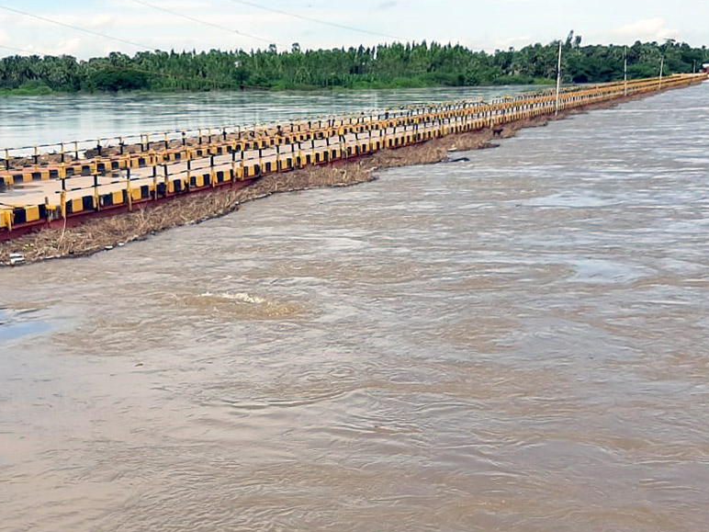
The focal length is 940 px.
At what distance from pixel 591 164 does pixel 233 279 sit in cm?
1828

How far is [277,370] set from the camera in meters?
8.01

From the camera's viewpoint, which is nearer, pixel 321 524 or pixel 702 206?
pixel 321 524

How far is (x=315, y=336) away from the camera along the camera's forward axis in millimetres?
9148

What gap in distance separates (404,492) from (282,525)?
82cm

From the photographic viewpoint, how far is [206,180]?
21.0 meters

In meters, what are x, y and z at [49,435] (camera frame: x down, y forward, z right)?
(1.20, 6.56, -2.18)

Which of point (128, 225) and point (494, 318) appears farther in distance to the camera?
point (128, 225)

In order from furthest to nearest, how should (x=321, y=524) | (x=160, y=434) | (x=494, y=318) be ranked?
1. (x=494, y=318)
2. (x=160, y=434)
3. (x=321, y=524)

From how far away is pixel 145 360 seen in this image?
8.40 metres

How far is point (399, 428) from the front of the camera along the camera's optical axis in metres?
6.68

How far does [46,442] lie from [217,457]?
1261mm

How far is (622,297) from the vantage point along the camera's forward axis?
1074cm

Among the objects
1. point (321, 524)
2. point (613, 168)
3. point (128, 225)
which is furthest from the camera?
point (613, 168)

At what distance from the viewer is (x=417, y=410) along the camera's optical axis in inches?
278

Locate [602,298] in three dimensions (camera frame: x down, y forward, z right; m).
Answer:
(0.37, 10.70, 2.76)

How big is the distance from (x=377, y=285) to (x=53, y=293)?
3.94m

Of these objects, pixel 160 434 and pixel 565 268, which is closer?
pixel 160 434

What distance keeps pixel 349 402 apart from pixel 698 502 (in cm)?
267

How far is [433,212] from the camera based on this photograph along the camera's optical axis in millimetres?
18135

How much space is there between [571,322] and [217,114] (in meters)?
52.8

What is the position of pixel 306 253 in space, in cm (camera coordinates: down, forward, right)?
(-19, 1389, -71)

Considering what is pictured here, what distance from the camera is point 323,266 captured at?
12787 millimetres
